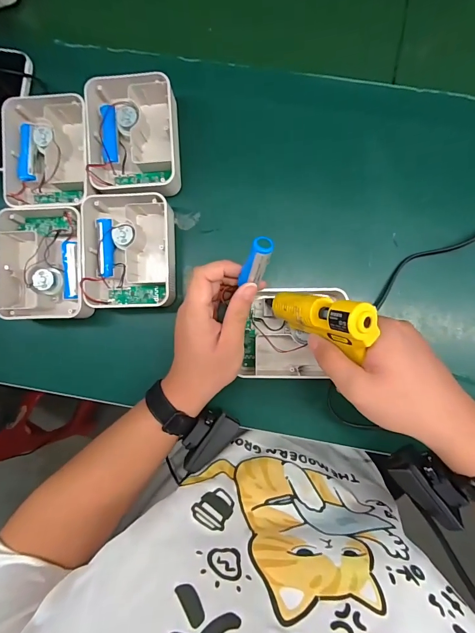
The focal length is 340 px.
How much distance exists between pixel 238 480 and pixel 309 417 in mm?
112

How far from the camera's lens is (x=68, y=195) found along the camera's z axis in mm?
413

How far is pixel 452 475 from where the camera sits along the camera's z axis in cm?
27.2

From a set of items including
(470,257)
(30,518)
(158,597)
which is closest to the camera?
(158,597)

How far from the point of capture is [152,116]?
1.361 feet

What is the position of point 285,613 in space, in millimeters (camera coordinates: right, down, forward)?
(31, 194, 220)

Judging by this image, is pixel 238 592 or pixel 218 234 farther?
pixel 218 234

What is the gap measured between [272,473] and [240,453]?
0.044 m

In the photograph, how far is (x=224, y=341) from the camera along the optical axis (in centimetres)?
33.6

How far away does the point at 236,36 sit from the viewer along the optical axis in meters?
0.431

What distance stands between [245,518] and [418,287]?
318 millimetres

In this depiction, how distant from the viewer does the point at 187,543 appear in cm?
26.0

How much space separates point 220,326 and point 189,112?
10.79 inches

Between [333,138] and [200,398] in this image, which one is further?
[333,138]

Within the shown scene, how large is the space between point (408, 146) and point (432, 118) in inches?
1.71

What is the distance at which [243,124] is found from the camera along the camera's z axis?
421 millimetres

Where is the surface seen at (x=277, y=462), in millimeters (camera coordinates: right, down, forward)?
(46, 167, 387)

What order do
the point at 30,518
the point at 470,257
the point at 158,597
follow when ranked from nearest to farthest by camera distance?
1. the point at 158,597
2. the point at 30,518
3. the point at 470,257

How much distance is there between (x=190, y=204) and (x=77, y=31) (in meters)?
0.283

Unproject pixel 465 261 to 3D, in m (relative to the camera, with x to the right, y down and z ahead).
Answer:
(0.273, -0.067, 0.405)

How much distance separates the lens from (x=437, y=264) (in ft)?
1.322

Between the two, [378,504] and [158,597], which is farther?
[378,504]

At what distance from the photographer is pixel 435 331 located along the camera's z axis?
40.1 cm
